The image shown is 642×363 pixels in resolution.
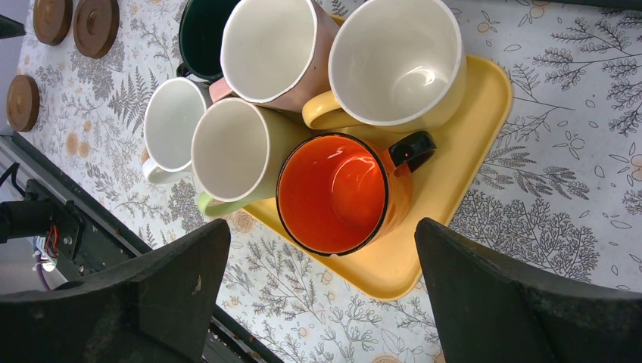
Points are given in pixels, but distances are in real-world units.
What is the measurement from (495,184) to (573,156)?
5.5 centimetres

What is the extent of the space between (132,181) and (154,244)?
0.10m

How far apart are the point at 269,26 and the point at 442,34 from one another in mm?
121

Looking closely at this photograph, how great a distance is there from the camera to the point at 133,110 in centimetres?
47.8

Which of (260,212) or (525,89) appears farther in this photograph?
(260,212)

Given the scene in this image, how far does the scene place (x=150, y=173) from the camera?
0.33 m

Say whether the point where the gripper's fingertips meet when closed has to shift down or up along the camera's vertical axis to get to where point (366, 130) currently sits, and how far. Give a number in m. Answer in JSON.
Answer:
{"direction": "up", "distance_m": 0.061}

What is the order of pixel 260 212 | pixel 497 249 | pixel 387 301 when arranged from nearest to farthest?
pixel 497 249
pixel 387 301
pixel 260 212

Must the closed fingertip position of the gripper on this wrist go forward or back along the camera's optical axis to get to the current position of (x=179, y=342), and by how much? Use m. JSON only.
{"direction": "back", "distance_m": 0.050}

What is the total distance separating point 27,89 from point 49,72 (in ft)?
0.22

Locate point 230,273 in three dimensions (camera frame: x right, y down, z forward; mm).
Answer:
(-112, 105, 391)

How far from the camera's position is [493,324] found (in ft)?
0.27

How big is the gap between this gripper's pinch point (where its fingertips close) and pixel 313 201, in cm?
13.5

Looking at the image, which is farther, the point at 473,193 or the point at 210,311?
the point at 473,193

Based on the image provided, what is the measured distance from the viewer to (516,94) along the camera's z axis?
0.25 meters

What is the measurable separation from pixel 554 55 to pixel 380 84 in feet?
0.42

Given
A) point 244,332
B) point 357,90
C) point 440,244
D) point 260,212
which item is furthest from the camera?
point 244,332

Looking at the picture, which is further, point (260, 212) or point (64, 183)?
point (64, 183)

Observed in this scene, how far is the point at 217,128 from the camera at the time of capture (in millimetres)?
269

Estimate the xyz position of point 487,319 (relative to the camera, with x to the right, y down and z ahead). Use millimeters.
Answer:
(43, 35, 85)

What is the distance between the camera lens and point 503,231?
0.26m

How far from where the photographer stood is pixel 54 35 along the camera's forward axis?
1.853 ft

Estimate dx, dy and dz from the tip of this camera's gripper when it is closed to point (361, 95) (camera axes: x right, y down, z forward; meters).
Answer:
(0.028, -0.083, 0.085)

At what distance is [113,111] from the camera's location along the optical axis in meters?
0.50

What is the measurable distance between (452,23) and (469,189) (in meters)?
0.14

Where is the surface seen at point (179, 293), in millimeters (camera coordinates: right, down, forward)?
(-44, 33, 99)

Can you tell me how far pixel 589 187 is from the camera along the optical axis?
233 mm
